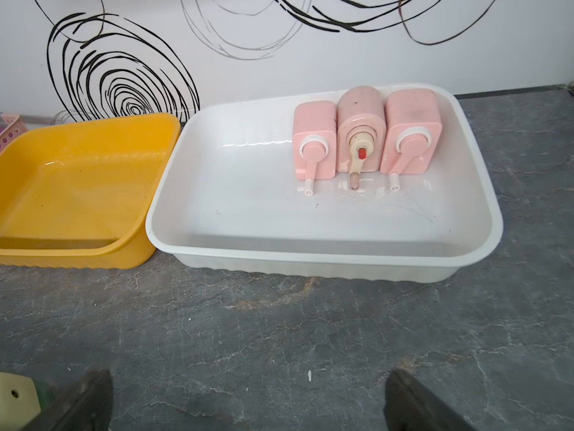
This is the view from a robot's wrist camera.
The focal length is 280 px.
[INFO] offset from gripper axis to the pale pink pencil sharpener @ (316, 126): Right 81 mm, up 31 mm
[INFO] distance camera to the pale pink pencil sharpener @ (316, 126): 344 mm
[INFO] the white storage box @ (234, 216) depth along approach from the fingertips: 294 mm
[INFO] the white storage box offset left or right of the fingertips: Left 20 mm
